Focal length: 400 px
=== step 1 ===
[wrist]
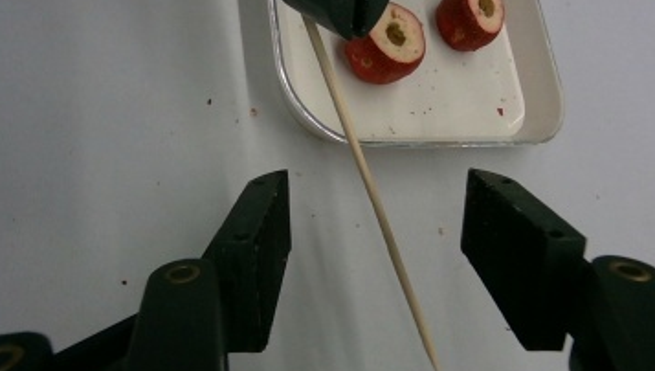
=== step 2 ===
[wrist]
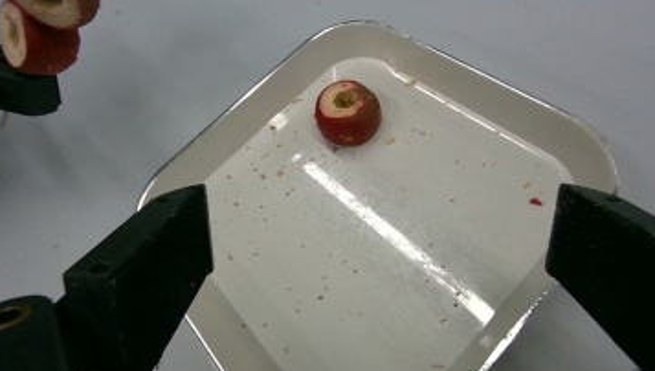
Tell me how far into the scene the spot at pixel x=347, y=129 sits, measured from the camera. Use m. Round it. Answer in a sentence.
The camera sees the spot at pixel x=347, y=129 at a depth of 0.17 meters.

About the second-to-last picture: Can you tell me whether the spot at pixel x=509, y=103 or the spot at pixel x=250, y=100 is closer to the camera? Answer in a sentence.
Of the spot at pixel x=509, y=103 and the spot at pixel x=250, y=100, the lower depth value goes to the spot at pixel x=250, y=100.

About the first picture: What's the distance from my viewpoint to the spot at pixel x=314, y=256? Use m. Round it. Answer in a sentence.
The spot at pixel x=314, y=256 has a depth from the camera of 0.14 meters.

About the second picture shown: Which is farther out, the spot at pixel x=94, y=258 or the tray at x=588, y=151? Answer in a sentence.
Of the spot at pixel x=94, y=258 and the tray at x=588, y=151, the one sitting further away is the tray at x=588, y=151.

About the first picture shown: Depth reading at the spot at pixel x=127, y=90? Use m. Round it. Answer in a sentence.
Seen from the camera, the spot at pixel x=127, y=90 lies at a depth of 0.12 meters.

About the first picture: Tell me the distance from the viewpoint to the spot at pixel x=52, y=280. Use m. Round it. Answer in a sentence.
The distance from the camera to the spot at pixel x=52, y=280 is 0.11 meters.

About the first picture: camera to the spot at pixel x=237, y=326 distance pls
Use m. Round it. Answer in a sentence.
The distance from the camera to the spot at pixel x=237, y=326 is 0.07 meters.

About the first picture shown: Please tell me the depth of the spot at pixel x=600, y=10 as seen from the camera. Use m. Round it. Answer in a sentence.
The depth at the spot at pixel x=600, y=10 is 0.27 meters.

